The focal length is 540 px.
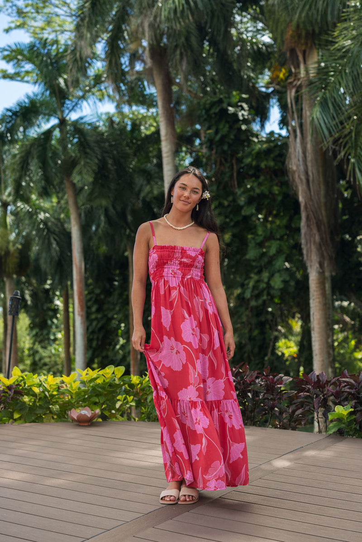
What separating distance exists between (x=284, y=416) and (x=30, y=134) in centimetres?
986

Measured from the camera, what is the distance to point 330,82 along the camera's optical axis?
22.4ft

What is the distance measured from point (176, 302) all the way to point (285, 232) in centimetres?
792

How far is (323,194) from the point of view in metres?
8.71

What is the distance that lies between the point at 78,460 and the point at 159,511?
1070 mm

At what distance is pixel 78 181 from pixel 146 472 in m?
9.25

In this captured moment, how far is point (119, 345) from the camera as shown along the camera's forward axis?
15.6 m

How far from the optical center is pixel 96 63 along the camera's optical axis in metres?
11.3

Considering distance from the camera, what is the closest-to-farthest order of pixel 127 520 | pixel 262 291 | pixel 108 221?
pixel 127 520 < pixel 262 291 < pixel 108 221

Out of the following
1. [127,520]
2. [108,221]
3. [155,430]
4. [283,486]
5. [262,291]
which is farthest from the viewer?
[108,221]

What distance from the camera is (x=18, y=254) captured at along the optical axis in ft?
47.0

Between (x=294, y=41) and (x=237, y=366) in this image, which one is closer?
(x=237, y=366)

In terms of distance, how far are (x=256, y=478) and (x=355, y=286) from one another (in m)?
8.38

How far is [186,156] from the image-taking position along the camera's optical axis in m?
15.3

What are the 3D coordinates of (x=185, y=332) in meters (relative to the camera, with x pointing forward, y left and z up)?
(2.68, -0.02, -0.30)

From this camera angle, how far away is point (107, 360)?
15.6 m

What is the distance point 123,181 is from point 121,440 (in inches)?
366

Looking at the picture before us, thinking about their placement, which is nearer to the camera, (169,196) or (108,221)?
(169,196)

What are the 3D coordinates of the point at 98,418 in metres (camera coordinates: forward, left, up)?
(5.01, 0.76, -1.36)

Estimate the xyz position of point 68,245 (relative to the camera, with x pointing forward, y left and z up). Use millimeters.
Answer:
(14883, 3081, 694)

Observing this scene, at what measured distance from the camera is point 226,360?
277 centimetres

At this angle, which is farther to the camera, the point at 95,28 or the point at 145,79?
the point at 145,79

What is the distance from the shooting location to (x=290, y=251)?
1016cm
